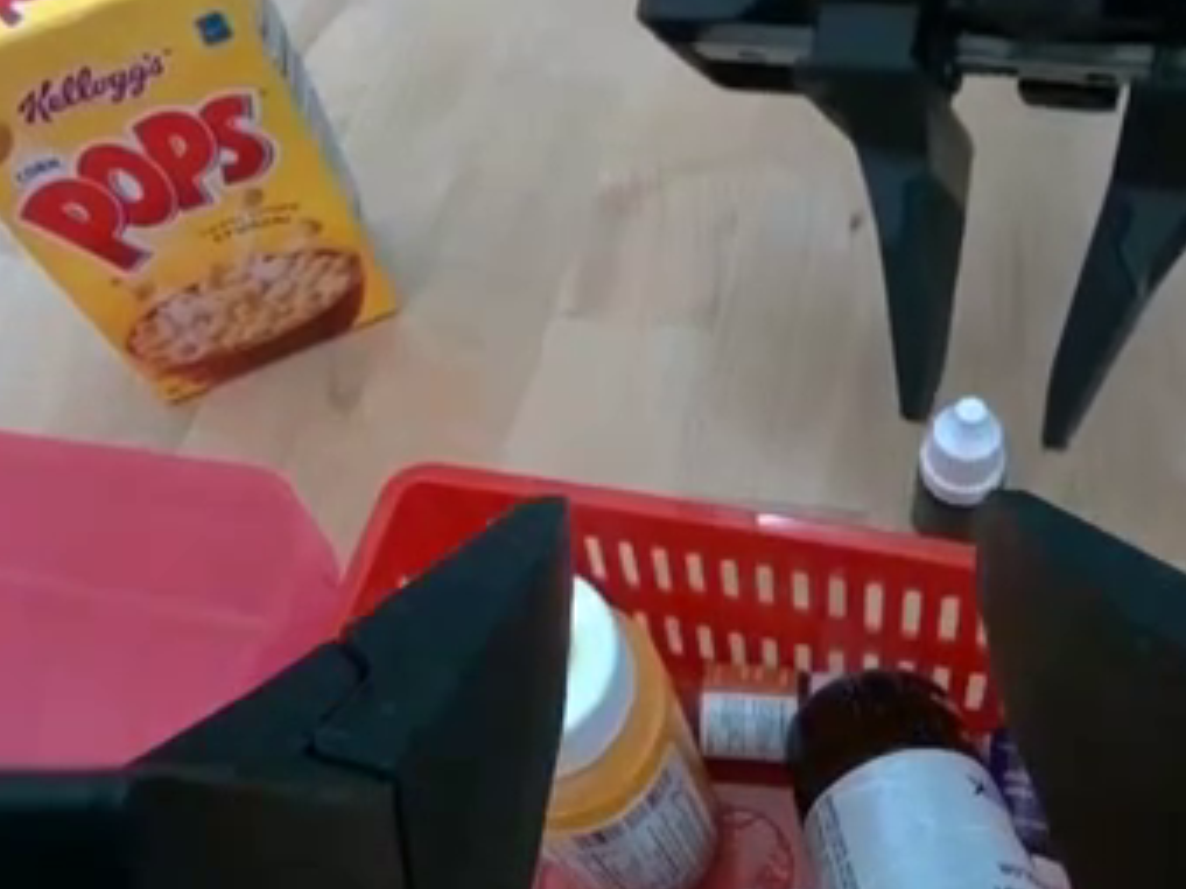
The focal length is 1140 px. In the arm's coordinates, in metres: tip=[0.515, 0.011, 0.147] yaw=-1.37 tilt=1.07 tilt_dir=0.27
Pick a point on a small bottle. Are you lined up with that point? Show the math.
Small bottle: at (921, 866)
Where the gripper would land if it went straight down: (806, 853)
Offset right in the image ≈ 0.017 m
Offset up in the image ≈ -0.006 m
Image right, in the arm's axes = (cos(yaw), sin(yaw)) = (cos(-1.37), sin(-1.37)) = (0.199, -0.980)
Image up, in the arm's axes = (-sin(yaw), cos(yaw)) = (0.980, 0.199)
Move = offset right × image right + offset up × image up = 0.017 × (0.199, -0.980) + (-0.006) × (0.980, 0.199) = (-0.002, -0.018) m
New position = tip + move = (0.515, 0.011) + (-0.002, -0.018) = (0.513, -0.007) m
Length of the move = √((-0.002)² + (-0.018)²) = 0.018 m
Lined up (within 0.02 m)? 0.018 < 0.02, so yes
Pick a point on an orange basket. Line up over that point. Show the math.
Orange basket: at (774, 589)
Where the gripper would land if it went straight down: (806, 853)
Offset right in the image ≈ -0.002 m
Offset up in the image ≈ 0.047 m
Image right, in the arm's axes = (cos(yaw), sin(yaw)) = (cos(-1.37), sin(-1.37)) = (0.199, -0.980)
Image up, in the arm's axes = (-sin(yaw), cos(yaw)) = (0.980, 0.199)
Move = offset right × image right + offset up × image up = -0.002 × (0.199, -0.980) + 0.047 × (0.980, 0.199) = (0.046, 0.011) m
New position = tip + move = (0.515, 0.011) + (0.046, 0.011) = (0.561, 0.022) m
Length of the move = √(0.046² + 0.011²) = 0.047 m
Lined up before moving (within 0.02 m)? 0.047 ≥ 0.02, so no
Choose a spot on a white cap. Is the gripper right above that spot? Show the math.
White cap: at (960, 456)
Where the gripper would land if it went straight down: (806, 853)
Offset right in the image ≈ 0.038 m
Offset up in the image ≈ 0.075 m
Image right, in the arm's axes = (cos(yaw), sin(yaw)) = (cos(-1.37), sin(-1.37)) = (0.199, -0.980)
Image up, in the arm's axes = (-sin(yaw), cos(yaw)) = (0.980, 0.199)
Move = offset right × image right + offset up × image up = 0.038 × (0.199, -0.980) + 0.075 × (0.980, 0.199) = (0.081, -0.022) m
New position = tip + move = (0.515, 0.011) + (0.081, -0.022) = (0.596, -0.011) m
Length of the move = √(0.081² + (-0.022)²) = 0.084 m
Lined up (within 0.02 m)? 0.084 ≥ 0.02, so no
